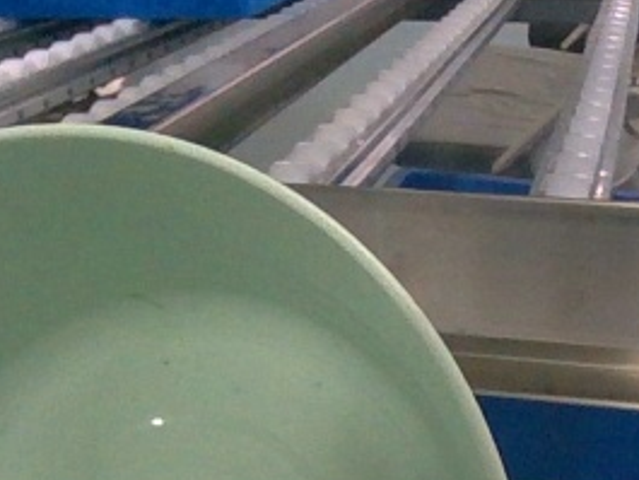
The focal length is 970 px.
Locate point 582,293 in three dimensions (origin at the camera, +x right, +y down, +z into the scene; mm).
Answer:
(116, 23, 415)

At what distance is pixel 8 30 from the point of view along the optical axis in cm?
102.5

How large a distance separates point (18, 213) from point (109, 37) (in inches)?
33.20

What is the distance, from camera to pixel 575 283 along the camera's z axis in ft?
1.360

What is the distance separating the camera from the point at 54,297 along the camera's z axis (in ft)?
0.474

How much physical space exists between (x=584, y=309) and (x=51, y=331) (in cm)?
31.3

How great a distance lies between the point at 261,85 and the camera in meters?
0.704

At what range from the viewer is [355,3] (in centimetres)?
88.6

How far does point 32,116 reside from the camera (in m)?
0.822

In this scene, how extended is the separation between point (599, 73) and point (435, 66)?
0.454 ft

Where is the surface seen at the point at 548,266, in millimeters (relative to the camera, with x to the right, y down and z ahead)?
(100, 11, 416)

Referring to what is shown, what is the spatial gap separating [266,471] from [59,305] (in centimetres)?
3.9

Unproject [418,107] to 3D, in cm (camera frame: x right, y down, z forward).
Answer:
(7.5, -9.8, 73.0)

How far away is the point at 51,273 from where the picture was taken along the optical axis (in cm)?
14.1

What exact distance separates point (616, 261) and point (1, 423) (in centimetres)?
30.8

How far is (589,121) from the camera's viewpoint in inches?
23.91

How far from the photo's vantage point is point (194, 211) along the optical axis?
12.3cm

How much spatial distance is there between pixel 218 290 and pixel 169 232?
0.013 meters
